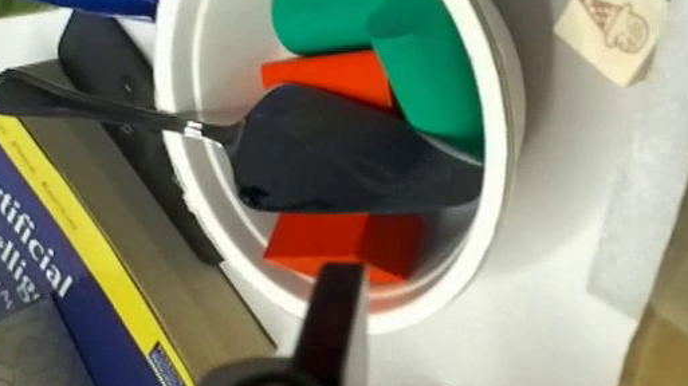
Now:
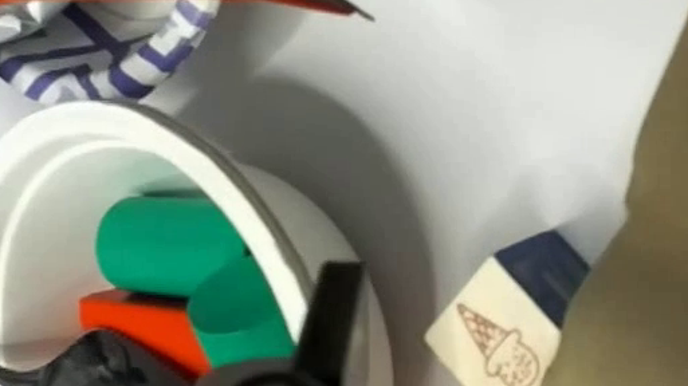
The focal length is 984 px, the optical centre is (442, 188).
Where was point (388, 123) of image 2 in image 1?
out of view
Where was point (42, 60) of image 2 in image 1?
out of view
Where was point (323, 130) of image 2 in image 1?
out of view
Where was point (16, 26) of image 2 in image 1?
out of view
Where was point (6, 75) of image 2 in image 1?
out of view
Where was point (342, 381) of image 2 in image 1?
on the gripper
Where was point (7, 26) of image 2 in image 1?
out of view
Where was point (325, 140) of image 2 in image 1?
out of view
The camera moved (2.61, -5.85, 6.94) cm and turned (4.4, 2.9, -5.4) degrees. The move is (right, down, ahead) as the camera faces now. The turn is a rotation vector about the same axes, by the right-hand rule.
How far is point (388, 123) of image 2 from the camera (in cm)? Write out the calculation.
Same point in image 1: out of view, so can't triangulate
Estimated depth ≈ 27.0 cm
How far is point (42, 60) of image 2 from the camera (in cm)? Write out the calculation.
Same point in image 1: out of view, so can't triangulate
Estimated depth ≈ 29.7 cm
